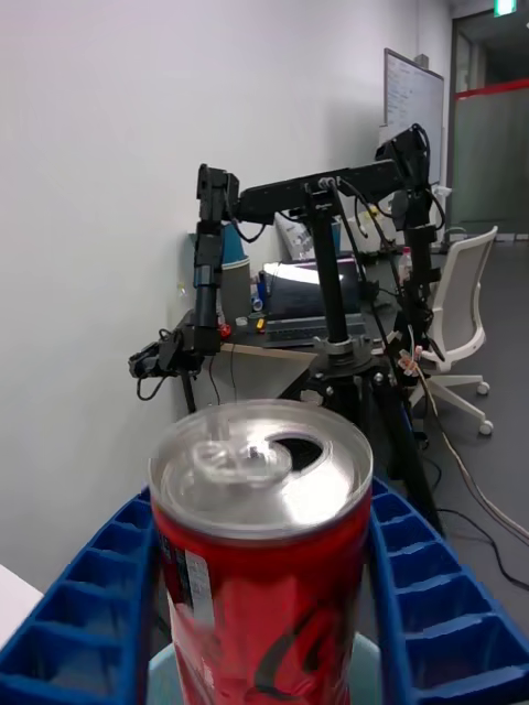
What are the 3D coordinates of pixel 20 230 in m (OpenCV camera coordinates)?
(-0.650, -0.340, 1.164)

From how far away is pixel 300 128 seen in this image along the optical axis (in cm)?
236.9

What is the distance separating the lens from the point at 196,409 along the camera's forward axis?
1901 mm

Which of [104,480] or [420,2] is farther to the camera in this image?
[420,2]

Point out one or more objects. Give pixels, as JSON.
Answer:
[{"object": "can", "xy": [266, 562]}]

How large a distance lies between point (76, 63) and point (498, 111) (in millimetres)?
6031

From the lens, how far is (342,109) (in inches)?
110.12

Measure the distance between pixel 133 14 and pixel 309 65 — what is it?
1299mm

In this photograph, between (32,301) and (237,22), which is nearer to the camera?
(32,301)

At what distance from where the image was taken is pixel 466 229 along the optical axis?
615.4cm

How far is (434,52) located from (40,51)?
193.54 inches

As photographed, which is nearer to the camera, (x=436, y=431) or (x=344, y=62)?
(x=436, y=431)

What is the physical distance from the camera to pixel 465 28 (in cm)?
545.1

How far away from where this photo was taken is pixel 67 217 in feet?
4.195

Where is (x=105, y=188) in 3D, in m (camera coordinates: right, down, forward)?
(-0.494, -0.534, 1.374)

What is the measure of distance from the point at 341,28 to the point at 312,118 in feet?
2.354

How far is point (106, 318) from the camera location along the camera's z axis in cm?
143.9

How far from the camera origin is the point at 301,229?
7.645 ft
